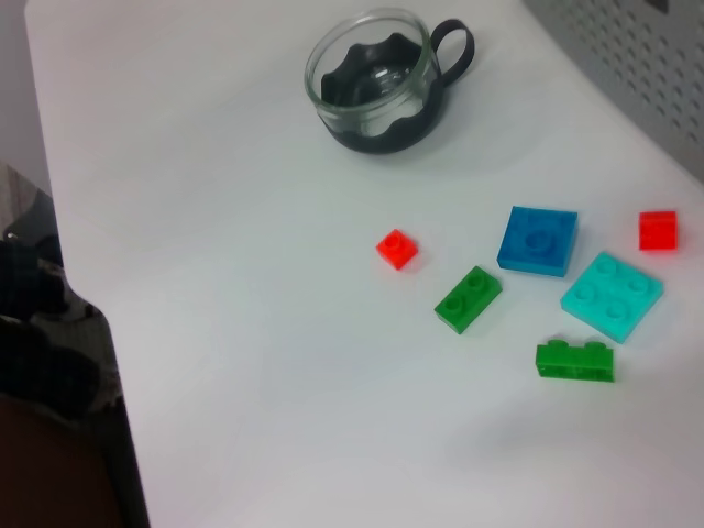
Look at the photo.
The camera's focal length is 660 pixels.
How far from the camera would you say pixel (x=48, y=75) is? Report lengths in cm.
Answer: About 58.3 centimetres.
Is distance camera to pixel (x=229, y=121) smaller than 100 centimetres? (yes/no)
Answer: Yes.
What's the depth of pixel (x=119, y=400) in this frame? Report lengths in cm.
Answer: About 128.4 centimetres.
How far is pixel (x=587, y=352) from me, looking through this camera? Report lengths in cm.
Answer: About 28.7 centimetres.
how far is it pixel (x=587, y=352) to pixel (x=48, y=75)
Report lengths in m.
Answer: About 0.513 metres.
